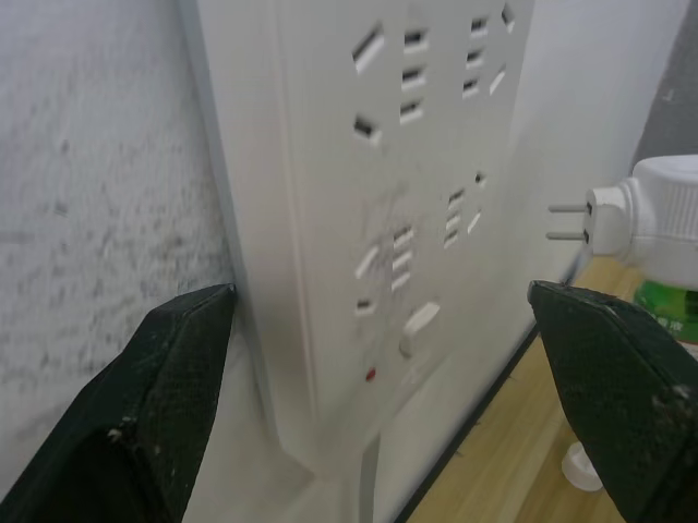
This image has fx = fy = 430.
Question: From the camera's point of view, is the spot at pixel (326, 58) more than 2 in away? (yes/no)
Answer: yes

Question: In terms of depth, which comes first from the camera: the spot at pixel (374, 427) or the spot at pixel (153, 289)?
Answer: the spot at pixel (153, 289)

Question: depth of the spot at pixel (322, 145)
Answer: roughly 3.1 in

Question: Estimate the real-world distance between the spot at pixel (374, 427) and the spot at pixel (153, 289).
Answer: roughly 3.3 in

